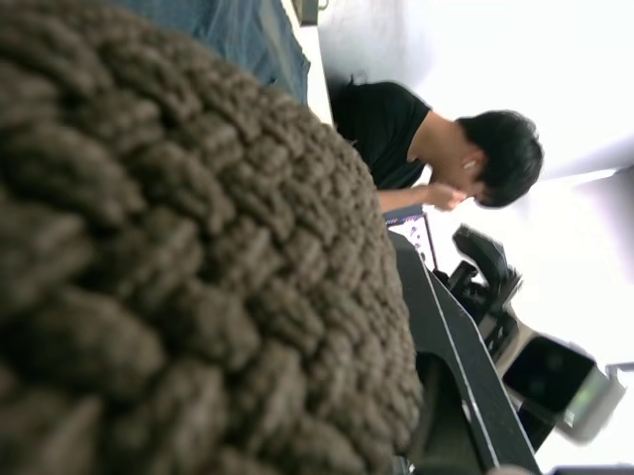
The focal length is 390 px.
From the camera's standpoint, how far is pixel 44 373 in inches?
1.36

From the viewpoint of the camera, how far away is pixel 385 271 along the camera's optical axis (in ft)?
0.20

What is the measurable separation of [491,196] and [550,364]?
75.2cm

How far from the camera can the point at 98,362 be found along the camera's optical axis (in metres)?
0.04

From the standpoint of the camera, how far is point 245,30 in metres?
0.35

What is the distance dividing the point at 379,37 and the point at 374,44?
2.3 centimetres

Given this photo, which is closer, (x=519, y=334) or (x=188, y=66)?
(x=188, y=66)

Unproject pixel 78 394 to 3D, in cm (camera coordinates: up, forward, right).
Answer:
(-1.4, 3.6, -2.2)

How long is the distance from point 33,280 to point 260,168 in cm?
2.7

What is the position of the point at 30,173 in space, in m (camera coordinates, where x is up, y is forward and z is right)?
(0.006, 0.036, -0.026)

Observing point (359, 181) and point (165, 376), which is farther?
point (359, 181)

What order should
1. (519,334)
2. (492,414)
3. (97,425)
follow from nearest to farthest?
(97,425), (492,414), (519,334)

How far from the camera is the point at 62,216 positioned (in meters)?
0.04

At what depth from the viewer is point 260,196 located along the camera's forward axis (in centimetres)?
4.9

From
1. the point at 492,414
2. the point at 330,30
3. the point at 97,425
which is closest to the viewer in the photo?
the point at 97,425

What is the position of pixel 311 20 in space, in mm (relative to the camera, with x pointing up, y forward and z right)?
(365, 653, -8)

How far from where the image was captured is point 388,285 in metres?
0.06

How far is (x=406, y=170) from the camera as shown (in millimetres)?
982

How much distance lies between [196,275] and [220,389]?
1.2cm

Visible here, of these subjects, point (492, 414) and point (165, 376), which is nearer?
point (165, 376)

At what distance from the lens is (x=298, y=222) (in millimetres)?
52

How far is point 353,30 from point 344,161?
0.97 meters

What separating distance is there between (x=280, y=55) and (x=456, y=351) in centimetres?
44.3
